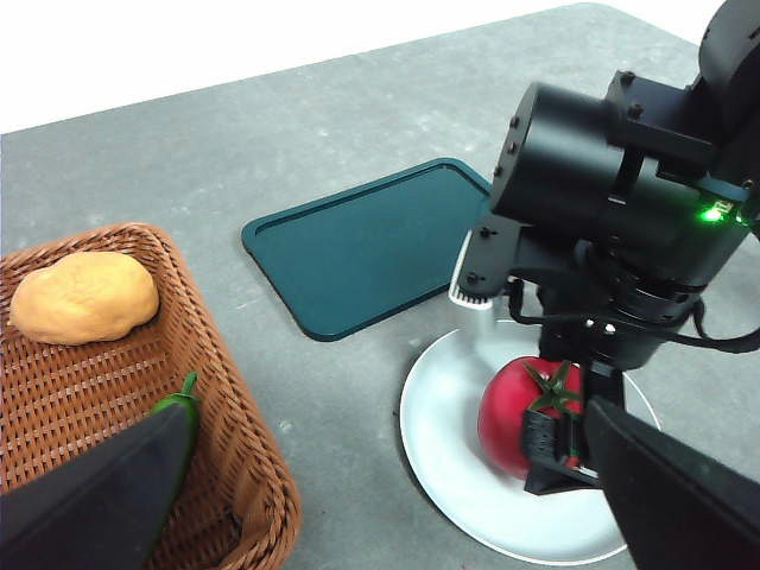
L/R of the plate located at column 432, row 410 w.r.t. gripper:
Right
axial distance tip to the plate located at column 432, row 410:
0.237 m
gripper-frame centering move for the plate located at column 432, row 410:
Right: 0.032 m, down: 0.156 m
